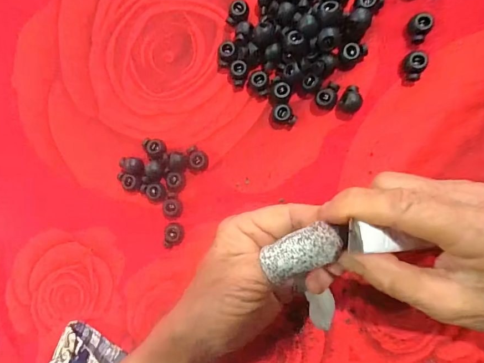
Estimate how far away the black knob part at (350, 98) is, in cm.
24.3
